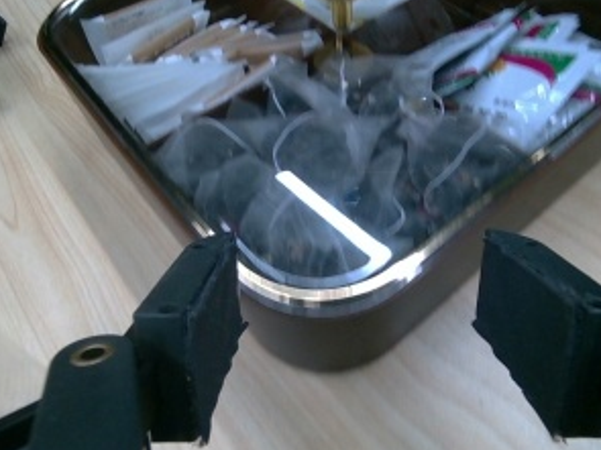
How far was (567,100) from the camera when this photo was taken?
0.644ft

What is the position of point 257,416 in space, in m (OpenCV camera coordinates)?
(-0.017, 0.078, 0.180)

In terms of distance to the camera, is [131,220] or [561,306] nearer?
[561,306]

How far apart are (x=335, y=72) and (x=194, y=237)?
106 mm

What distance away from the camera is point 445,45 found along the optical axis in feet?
0.775

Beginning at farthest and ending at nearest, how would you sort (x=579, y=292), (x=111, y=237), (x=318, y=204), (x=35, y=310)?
(x=111, y=237) → (x=35, y=310) → (x=318, y=204) → (x=579, y=292)

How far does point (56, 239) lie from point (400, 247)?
185 millimetres

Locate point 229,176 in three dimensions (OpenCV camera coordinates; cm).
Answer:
(-2.9, -2.0, 18.3)

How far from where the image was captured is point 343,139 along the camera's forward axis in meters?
0.193

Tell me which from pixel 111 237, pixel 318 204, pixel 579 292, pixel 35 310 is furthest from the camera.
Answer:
pixel 111 237

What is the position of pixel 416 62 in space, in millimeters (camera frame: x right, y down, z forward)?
(60, -84, 226)

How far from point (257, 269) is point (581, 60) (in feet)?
0.603

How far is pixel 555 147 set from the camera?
16.6cm

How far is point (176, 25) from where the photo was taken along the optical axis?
0.270 meters

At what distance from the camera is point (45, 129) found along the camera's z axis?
0.291 meters

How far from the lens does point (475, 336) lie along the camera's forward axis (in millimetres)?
189

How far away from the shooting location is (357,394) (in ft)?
0.594

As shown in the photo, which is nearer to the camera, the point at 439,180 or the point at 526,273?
the point at 526,273

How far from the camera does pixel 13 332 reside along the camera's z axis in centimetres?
21.2

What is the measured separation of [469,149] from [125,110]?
0.156 metres

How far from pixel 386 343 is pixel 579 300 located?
11.7cm

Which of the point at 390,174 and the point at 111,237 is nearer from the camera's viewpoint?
the point at 390,174

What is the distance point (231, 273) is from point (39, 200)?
214 millimetres
